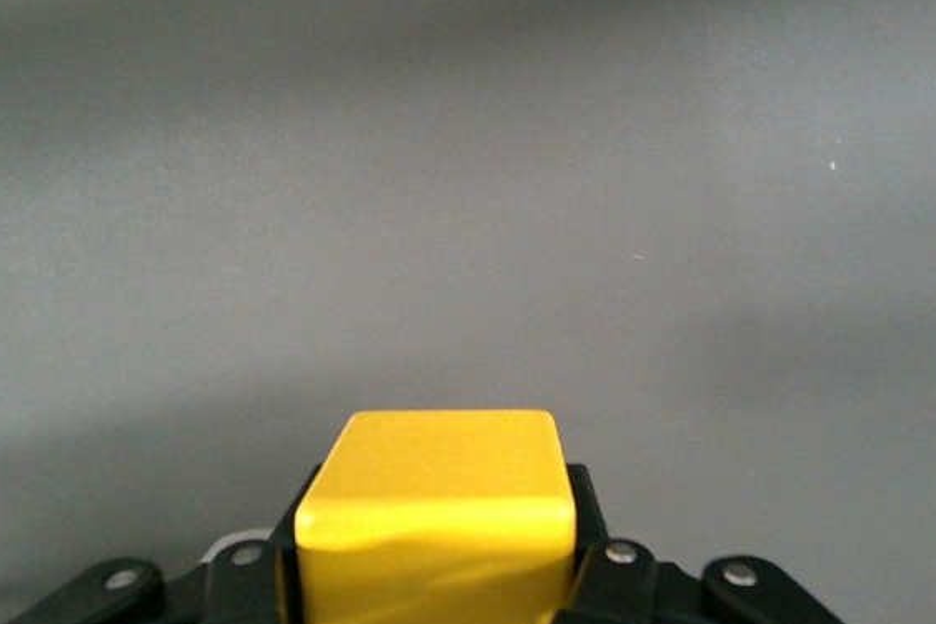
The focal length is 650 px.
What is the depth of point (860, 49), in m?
0.379
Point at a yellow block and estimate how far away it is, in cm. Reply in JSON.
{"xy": [435, 521], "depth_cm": 11.3}
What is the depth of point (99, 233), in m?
0.407
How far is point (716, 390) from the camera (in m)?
0.408
